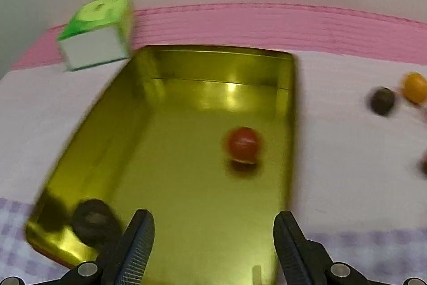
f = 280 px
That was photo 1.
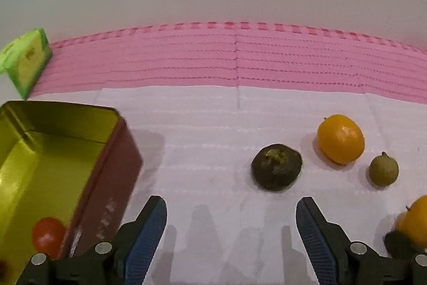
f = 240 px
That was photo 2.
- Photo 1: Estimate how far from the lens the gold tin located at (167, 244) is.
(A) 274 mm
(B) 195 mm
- B
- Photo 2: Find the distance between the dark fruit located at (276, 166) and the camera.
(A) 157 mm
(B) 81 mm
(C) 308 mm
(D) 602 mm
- A
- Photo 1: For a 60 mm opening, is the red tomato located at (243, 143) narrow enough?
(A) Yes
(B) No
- A
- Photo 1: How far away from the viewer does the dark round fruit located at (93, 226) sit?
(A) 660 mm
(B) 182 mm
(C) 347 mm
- B
